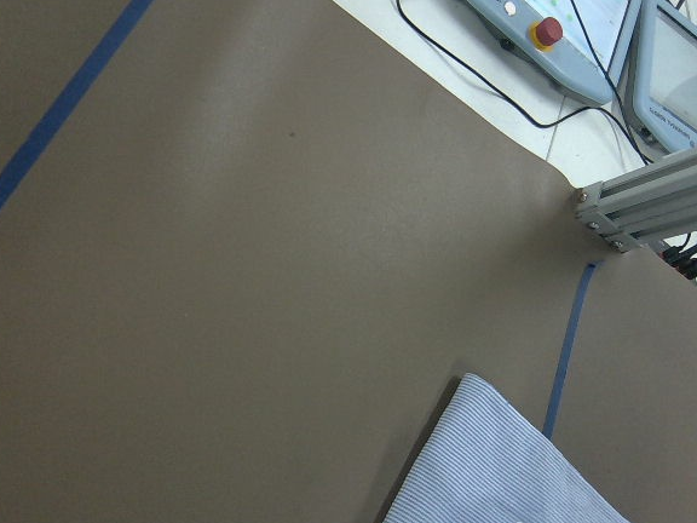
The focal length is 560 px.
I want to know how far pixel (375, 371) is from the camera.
37.2cm.

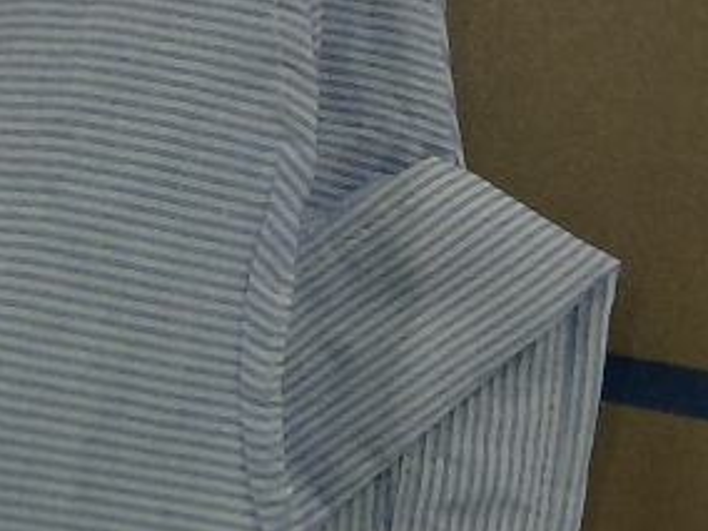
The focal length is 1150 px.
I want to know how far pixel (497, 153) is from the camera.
24.0cm.

